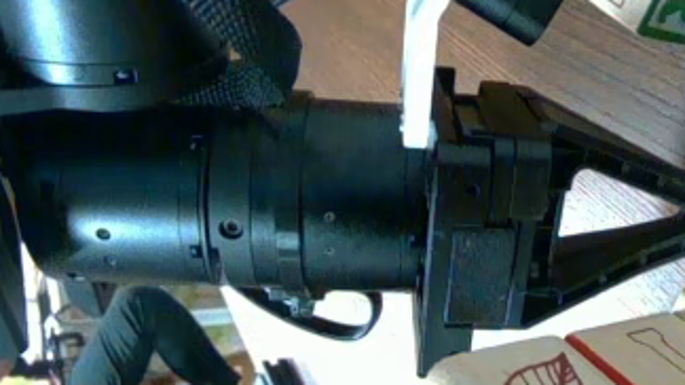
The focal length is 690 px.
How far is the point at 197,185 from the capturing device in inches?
7.32

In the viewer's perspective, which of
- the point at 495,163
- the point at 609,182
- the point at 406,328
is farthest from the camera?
the point at 406,328

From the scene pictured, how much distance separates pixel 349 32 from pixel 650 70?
0.26 meters

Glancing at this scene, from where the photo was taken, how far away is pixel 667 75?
0.784ft

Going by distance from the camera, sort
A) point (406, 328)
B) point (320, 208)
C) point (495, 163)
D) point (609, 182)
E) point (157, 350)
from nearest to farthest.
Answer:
point (495, 163) < point (320, 208) < point (609, 182) < point (406, 328) < point (157, 350)

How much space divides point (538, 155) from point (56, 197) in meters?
0.12

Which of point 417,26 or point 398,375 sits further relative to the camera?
point 398,375

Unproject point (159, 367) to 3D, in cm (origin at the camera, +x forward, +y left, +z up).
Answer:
(170.8, 43.2, -42.2)

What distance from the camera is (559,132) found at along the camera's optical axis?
0.18m

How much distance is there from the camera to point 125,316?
1636mm

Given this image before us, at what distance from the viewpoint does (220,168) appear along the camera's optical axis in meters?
0.19

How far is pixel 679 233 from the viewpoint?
203 millimetres

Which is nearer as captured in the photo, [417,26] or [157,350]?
[417,26]

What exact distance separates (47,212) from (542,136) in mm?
127

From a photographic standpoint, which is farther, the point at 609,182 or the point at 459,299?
the point at 609,182

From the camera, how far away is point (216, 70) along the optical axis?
17.9 centimetres

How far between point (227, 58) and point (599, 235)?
0.417 feet

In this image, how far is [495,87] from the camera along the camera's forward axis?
21.0 cm

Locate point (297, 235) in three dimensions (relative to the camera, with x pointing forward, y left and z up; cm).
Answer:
(18.5, 1.1, -1.2)

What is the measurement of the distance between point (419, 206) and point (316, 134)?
34mm

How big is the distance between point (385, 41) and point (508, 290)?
28.3 centimetres

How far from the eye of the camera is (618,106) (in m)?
0.26

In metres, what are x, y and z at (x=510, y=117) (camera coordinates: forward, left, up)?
(0.177, -0.044, 0.020)
